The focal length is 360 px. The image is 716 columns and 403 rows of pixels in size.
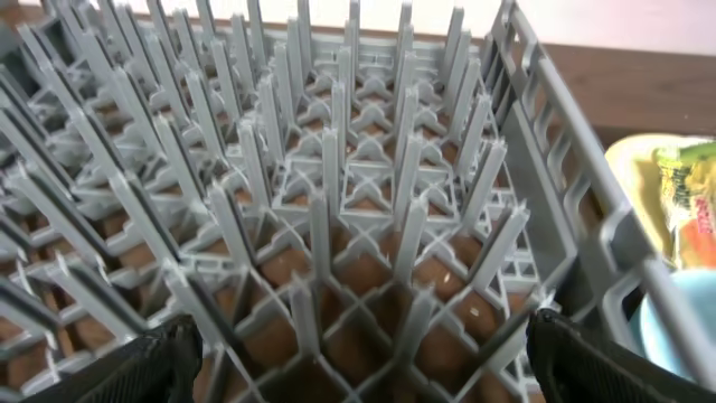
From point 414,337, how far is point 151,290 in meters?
0.173

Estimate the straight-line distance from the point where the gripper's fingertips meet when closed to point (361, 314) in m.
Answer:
0.141

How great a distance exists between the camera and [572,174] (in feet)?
0.778

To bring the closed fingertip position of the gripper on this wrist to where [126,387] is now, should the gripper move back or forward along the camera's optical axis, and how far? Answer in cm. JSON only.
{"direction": "back", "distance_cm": 2.7}

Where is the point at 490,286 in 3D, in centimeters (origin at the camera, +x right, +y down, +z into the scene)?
(9.2, 5.9, 25.6)

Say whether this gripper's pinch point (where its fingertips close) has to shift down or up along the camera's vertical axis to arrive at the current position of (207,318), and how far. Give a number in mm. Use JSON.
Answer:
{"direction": "down", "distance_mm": 25}

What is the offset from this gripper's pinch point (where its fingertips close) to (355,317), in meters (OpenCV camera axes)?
(-0.002, 0.041, 0.141)

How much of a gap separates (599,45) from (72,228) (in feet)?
2.208

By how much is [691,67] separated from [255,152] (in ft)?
2.014

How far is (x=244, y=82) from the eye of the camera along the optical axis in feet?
1.304

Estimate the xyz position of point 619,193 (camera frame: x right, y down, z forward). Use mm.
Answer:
(140, -5, 195)

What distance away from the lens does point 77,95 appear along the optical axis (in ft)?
0.947

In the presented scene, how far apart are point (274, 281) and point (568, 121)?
0.228m

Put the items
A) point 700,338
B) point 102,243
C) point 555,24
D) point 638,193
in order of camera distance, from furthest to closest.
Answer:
1. point 555,24
2. point 638,193
3. point 102,243
4. point 700,338

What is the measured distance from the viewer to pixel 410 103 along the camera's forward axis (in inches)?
10.52

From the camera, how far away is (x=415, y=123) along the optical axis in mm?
374

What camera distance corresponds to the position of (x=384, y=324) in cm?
23.8

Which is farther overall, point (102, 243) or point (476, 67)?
point (476, 67)

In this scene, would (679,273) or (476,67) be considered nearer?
(679,273)

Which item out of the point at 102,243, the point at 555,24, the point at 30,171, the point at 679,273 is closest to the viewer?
the point at 30,171

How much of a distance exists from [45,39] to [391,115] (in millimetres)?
353

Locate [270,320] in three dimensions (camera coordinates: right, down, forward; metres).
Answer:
(-0.059, 0.078, 0.237)

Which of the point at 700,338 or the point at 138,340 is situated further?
the point at 700,338

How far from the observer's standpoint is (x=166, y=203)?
289mm

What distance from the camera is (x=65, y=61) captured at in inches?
15.60

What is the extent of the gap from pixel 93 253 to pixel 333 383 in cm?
18.5

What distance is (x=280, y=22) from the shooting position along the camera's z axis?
0.525 m
